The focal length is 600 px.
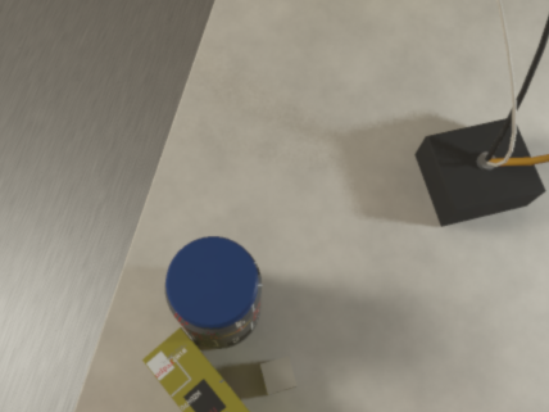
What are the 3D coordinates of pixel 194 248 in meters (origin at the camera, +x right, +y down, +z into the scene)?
(-0.064, 0.033, 0.479)

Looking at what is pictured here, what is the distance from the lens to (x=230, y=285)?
0.471 metres

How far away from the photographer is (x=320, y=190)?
0.640 metres

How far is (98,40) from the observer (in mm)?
1767

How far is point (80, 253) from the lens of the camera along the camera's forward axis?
1.558m

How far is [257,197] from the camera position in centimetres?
63.5

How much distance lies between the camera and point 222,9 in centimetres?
71.2

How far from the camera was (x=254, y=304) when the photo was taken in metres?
0.484

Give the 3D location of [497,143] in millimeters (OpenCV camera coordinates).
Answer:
(214, -61, 576)

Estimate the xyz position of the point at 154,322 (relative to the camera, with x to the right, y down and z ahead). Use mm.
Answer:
(-117, 113, 590)

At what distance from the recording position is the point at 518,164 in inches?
22.79

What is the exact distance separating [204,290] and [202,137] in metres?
0.235

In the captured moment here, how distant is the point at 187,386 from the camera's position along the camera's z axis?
1.602ft
